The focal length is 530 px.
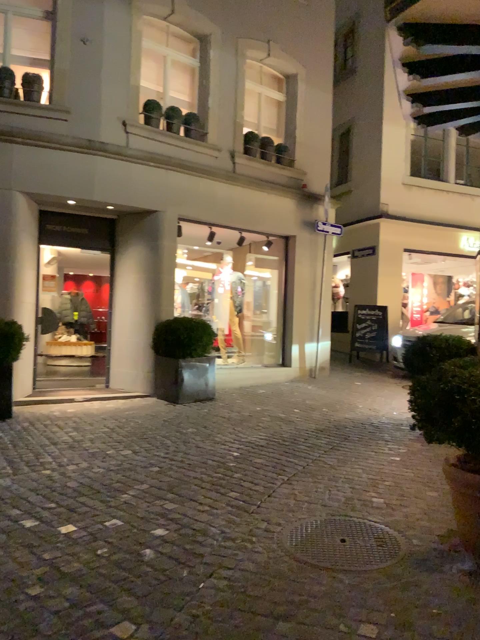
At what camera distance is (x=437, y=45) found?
3.41 m

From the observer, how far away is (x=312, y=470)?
4148 millimetres

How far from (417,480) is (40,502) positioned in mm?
2647

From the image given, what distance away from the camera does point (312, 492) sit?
12.0ft

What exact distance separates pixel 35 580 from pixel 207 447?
2360 mm

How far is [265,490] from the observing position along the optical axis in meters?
3.71

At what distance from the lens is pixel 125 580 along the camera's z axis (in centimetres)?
250

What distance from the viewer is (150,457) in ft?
14.4

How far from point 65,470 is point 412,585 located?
2619mm

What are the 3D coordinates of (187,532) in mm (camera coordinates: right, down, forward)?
(-293, 1247, 3014)

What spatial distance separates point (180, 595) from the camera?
2.39 meters

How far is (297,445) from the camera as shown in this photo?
484cm

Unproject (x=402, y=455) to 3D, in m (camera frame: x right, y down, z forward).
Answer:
(1.39, 1.21, 4.52)

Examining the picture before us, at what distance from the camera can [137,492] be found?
11.8 feet

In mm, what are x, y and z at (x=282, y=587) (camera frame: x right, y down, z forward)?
(202, 1274, 2463)
